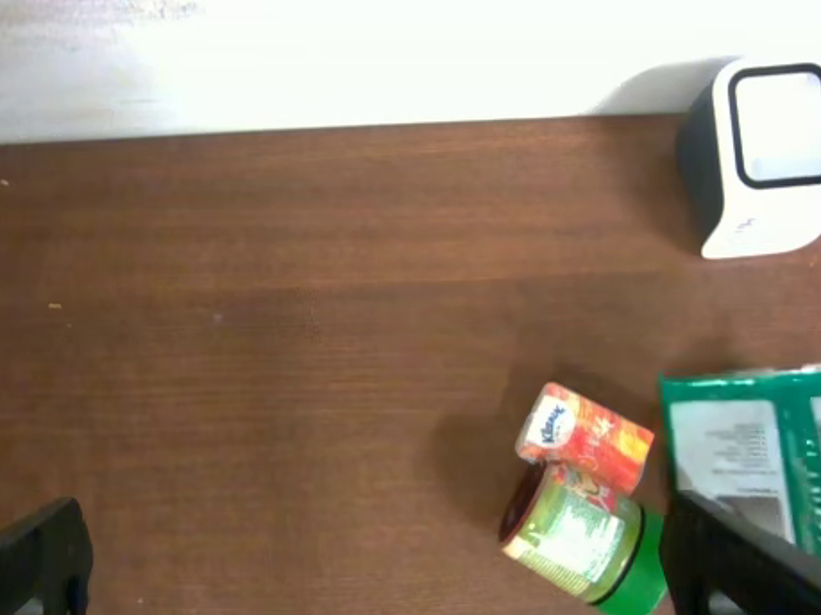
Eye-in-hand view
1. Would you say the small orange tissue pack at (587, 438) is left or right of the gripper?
right
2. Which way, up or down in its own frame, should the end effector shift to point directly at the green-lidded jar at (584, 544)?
down
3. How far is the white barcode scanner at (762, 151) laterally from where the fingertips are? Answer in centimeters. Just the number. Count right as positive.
27
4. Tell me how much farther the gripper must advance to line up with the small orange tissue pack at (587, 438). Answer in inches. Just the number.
8
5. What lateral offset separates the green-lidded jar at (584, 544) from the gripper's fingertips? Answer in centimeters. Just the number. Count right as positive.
11
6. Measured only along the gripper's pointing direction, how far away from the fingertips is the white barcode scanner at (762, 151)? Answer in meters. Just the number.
0.34
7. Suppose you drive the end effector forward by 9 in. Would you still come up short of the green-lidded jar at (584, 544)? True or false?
false
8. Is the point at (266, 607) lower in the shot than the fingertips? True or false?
true
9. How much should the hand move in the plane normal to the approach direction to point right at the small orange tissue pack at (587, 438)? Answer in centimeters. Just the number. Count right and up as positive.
[12, -14]
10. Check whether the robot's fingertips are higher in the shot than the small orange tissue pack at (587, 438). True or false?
false
